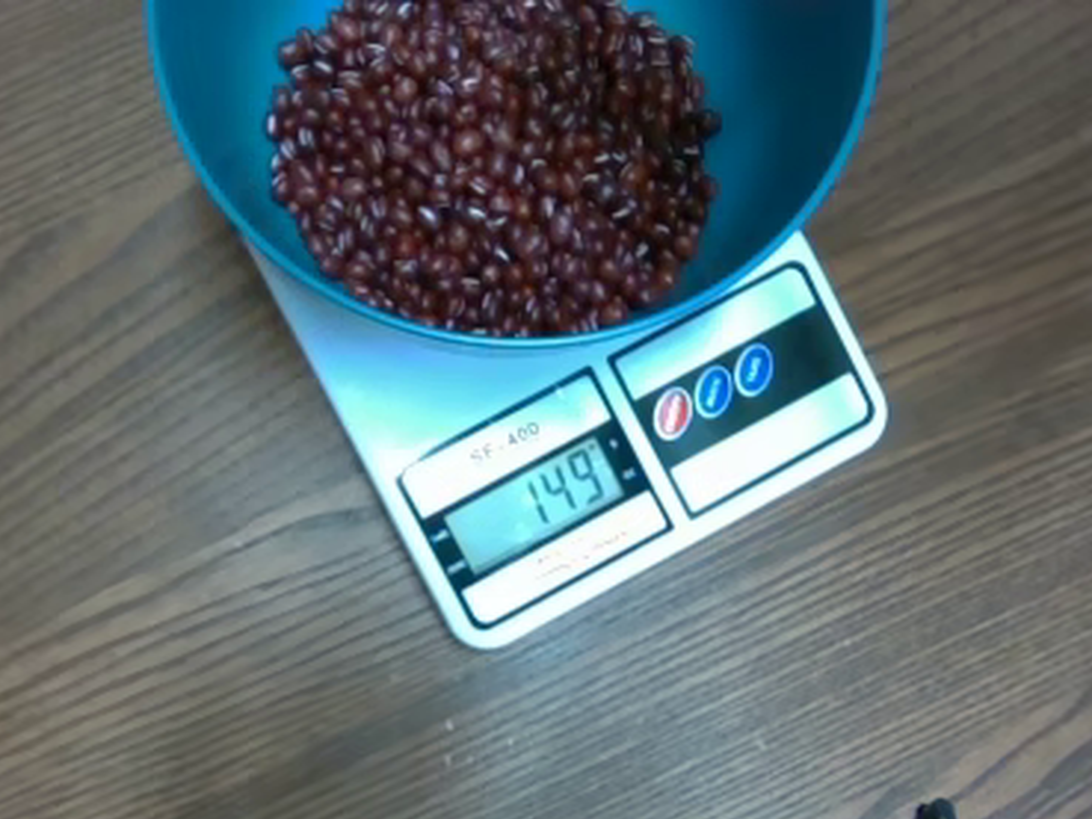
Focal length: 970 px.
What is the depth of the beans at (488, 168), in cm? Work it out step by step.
Real size ≈ 12.1 cm
Edges: (273, 168), (702, 168)
Size in the image = 702 − 273 = 429 px
Distance = focal length × real size / size in the image = 970 × 12.1 / 429 = 27.4 cm
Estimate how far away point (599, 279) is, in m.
0.256
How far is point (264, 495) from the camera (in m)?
0.308
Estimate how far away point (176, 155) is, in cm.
31.9
